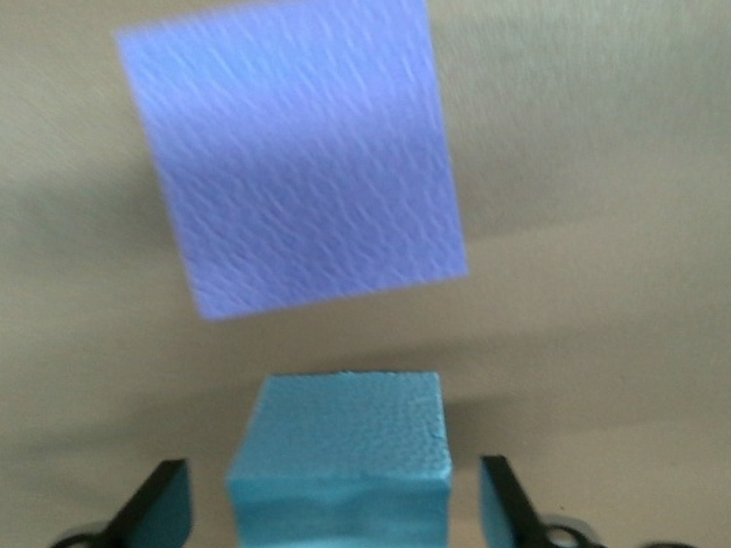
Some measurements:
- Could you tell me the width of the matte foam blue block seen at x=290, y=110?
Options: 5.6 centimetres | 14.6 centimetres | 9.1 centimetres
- 9.1 centimetres
